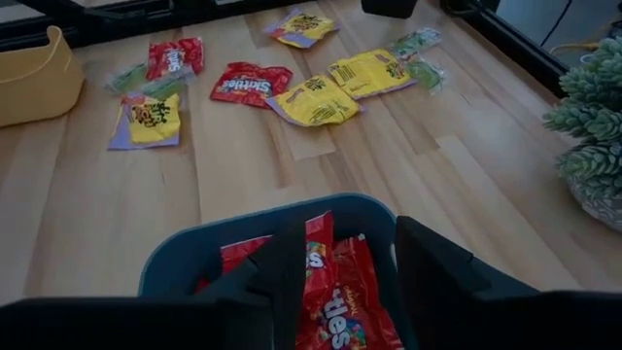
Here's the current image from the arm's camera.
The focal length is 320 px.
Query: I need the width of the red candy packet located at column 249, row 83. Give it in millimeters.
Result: About 81 mm across.
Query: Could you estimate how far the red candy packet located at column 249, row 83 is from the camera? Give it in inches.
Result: Somewhere near 14.3 in.
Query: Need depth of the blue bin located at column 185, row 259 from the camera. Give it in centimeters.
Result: About 20.4 cm from the camera.
